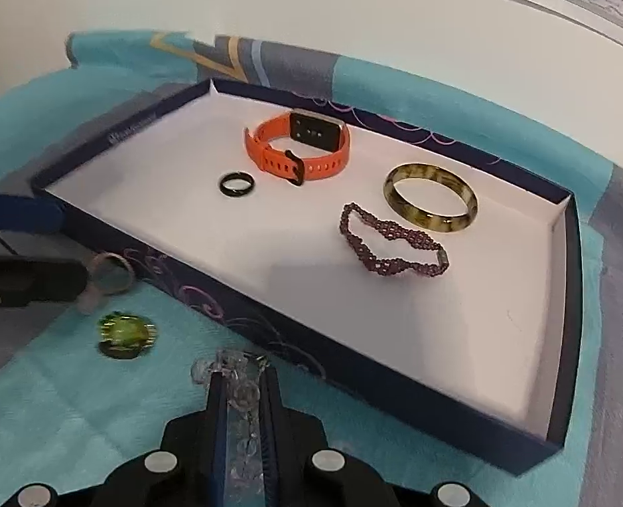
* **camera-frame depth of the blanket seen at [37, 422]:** 0.13 meters.
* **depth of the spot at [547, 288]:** 0.21 meters.
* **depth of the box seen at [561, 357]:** 0.15 meters.
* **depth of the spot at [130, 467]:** 0.07 meters.
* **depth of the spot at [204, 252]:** 0.20 meters.
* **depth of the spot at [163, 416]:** 0.14 meters.
